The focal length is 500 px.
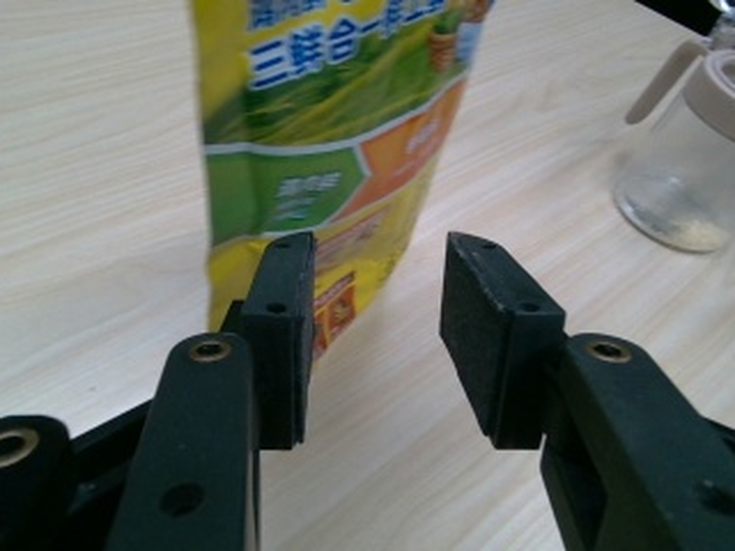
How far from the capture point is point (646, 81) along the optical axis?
0.465 meters

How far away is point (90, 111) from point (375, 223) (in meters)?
0.242

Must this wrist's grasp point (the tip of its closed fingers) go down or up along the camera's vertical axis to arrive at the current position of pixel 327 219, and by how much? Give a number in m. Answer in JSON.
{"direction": "up", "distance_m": 0.023}

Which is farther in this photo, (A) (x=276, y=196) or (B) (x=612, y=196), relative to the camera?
(B) (x=612, y=196)

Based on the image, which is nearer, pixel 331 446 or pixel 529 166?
pixel 331 446

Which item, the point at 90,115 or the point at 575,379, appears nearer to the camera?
the point at 575,379

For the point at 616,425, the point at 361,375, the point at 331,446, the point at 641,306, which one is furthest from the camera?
the point at 641,306

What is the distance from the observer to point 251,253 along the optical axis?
131 millimetres

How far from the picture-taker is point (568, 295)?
0.928ft

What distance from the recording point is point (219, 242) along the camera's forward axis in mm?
117

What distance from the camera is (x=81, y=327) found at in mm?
219

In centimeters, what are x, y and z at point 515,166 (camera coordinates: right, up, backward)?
(10.2, 7.5, -34.8)

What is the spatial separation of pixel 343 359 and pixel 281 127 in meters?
0.148

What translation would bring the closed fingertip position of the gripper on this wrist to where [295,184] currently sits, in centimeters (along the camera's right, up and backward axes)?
(-2.2, 2.9, -0.4)

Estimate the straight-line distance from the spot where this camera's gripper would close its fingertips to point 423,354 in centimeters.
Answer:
13.4

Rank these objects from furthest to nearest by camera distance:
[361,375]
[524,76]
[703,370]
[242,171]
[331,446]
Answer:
[524,76], [703,370], [361,375], [331,446], [242,171]

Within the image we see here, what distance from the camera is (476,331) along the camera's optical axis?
0.092 meters

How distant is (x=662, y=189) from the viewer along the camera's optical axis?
0.307 m

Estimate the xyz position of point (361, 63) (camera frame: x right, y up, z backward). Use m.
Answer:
(-0.001, 0.046, -0.108)

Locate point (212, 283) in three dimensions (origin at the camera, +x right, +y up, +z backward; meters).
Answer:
(-0.041, -0.002, -0.131)

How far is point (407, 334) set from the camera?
0.247 m

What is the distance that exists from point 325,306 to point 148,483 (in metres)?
0.147

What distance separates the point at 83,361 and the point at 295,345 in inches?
6.73

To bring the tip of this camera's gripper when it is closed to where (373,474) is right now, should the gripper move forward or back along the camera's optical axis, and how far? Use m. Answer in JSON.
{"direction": "forward", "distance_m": 0.089}

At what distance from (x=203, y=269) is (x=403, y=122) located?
150mm

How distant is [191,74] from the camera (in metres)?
0.352

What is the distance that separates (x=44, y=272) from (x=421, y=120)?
0.197 meters
